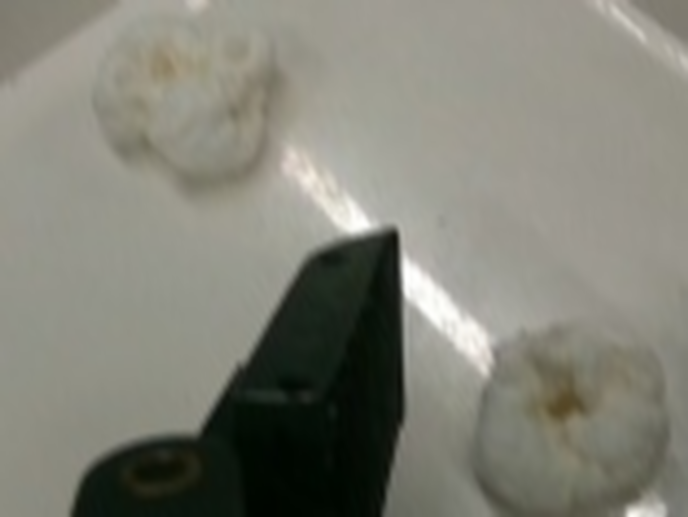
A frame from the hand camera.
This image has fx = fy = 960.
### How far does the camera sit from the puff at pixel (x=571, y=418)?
10.5 centimeters.

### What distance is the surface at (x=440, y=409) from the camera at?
12.0 centimeters.

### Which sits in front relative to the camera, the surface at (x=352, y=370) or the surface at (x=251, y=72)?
The surface at (x=352, y=370).

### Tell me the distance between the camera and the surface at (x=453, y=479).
11.6 centimeters.

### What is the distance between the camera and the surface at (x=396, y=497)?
11.6 centimeters.

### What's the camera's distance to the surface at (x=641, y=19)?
13.8 centimeters.

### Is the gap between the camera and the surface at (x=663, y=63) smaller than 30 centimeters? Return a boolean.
True

